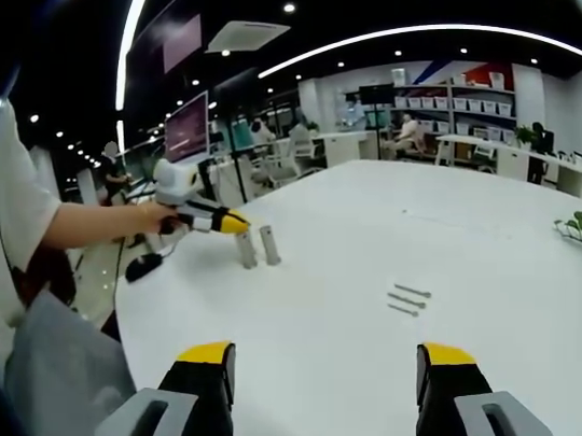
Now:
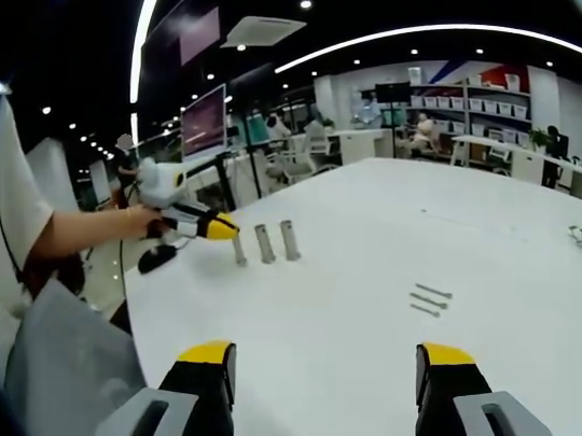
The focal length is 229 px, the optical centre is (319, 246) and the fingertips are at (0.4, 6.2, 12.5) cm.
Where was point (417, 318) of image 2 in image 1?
[396, 319]
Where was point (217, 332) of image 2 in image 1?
[203, 336]
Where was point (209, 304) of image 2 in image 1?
[196, 309]
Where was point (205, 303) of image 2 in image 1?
[192, 308]
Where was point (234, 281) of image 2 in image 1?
[222, 285]
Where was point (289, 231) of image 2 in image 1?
[269, 237]
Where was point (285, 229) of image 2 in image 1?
[264, 235]
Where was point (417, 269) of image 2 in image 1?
[399, 269]
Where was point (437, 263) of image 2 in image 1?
[417, 262]
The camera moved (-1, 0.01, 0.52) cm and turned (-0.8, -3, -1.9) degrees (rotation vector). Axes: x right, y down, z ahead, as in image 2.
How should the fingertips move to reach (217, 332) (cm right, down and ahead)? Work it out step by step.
Match in image 1: (203, 336)
Lens distortion: too large to triangulate
Estimated depth: about 25.5 cm
Right of the camera: about -12.9 cm
Down from the camera: about 10.9 cm
From the fingertips = (right, down, depth) - fingertips = (-12.9, 10.9, 25.5) - (0.4, 6.2, 12.5) = (-13.3, 4.7, 13.0) cm
Between the fingers? no
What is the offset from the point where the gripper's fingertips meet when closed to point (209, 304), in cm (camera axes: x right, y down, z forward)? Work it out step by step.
Match in image 1: (196, 309)
Lens distortion: too large to triangulate
Estimated depth: about 30.3 cm
Right of the camera: about -16.2 cm
Down from the camera: about 8.6 cm
From the fingertips = (right, down, depth) - fingertips = (-16.2, 8.6, 30.3) - (0.4, 6.2, 12.5) = (-16.6, 2.4, 17.8) cm
Between the fingers? no
